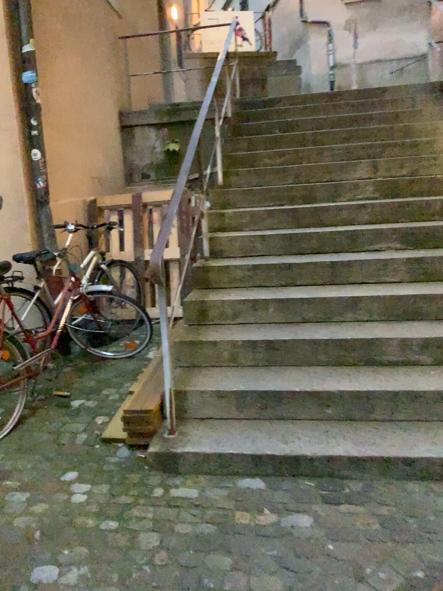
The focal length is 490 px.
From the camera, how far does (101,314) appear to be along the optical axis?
3.54 meters

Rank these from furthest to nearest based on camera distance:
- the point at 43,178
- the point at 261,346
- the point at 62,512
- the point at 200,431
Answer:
1. the point at 43,178
2. the point at 261,346
3. the point at 200,431
4. the point at 62,512

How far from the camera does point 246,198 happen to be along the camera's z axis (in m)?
4.22

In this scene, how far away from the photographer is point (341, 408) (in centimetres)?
243

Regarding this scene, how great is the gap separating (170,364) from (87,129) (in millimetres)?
2835

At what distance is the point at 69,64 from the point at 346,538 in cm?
416

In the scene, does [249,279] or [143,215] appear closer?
[249,279]

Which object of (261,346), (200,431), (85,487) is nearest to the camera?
(85,487)

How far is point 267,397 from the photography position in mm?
2494

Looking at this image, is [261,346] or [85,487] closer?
[85,487]

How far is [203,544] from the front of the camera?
5.96 ft

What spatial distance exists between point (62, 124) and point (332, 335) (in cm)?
288

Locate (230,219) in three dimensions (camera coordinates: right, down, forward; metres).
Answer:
(0.08, -0.57, 3.99)

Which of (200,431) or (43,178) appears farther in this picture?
(43,178)

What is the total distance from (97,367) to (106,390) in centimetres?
42

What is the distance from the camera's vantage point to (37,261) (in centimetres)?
367

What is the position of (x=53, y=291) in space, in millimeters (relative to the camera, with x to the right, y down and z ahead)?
(-1277, 14, 3732)

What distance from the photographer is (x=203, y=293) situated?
328cm

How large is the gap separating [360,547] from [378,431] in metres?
0.62

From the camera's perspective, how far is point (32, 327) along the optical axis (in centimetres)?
340

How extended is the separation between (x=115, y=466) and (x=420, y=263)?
225 centimetres

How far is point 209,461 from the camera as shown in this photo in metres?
2.27

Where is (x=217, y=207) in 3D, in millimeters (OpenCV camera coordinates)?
(-31, -695, 4188)
